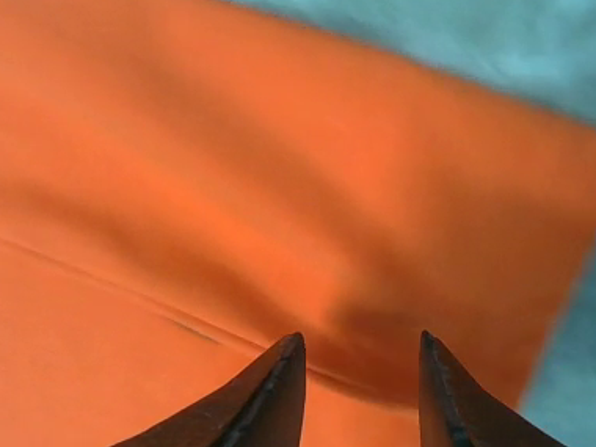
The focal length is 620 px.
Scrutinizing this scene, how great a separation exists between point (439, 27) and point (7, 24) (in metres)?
0.106

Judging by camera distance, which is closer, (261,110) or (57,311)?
(261,110)

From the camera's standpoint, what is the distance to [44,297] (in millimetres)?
193

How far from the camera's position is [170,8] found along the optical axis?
6.17 inches

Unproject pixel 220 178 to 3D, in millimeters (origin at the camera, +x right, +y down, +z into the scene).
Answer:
(-20, -12, 168)

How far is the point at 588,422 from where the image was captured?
167 millimetres

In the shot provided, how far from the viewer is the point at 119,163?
0.567 feet

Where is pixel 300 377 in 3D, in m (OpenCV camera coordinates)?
(0.001, 0.036, 0.145)

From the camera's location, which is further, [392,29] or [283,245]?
[283,245]

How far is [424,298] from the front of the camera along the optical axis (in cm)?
16.6

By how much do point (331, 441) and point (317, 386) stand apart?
0.019m

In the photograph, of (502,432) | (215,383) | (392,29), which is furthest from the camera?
(215,383)

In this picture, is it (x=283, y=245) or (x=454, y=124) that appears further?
(x=283, y=245)

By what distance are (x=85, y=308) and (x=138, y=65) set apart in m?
0.074

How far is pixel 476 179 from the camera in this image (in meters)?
0.152

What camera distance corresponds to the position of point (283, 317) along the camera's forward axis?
178mm

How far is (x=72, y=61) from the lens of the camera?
0.165 meters

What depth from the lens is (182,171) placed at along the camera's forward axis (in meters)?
0.170

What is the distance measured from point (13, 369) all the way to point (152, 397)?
0.152 feet

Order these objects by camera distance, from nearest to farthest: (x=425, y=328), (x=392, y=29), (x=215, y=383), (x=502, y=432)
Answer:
(x=502, y=432) < (x=392, y=29) < (x=425, y=328) < (x=215, y=383)

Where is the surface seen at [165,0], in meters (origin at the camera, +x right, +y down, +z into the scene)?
(-0.031, -0.053, 0.156)

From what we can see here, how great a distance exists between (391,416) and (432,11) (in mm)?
113

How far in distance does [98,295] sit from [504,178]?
120 millimetres
